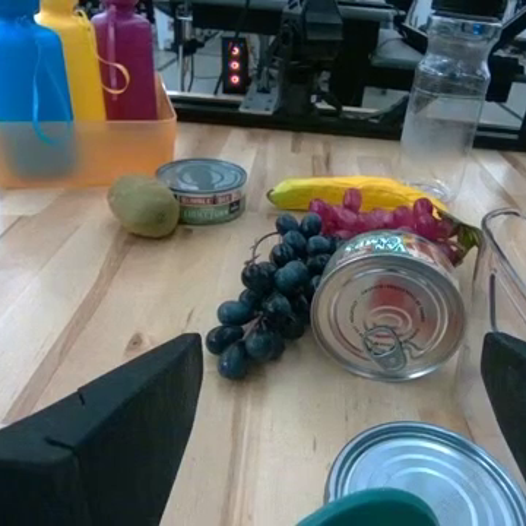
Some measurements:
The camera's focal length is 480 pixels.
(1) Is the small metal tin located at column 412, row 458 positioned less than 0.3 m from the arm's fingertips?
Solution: yes
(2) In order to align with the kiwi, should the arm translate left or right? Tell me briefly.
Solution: Looks like left.
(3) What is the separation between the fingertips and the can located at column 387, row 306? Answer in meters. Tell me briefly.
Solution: About 0.143 m.
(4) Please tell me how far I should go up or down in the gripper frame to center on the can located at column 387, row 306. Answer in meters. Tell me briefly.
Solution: You'd move 0.048 m down.
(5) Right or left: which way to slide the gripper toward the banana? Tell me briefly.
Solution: Confirmed: right.
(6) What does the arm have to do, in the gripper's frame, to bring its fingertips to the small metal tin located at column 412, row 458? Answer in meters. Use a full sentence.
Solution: The gripper should go 0.037 m right, 0.091 m down and 0.067 m forward.
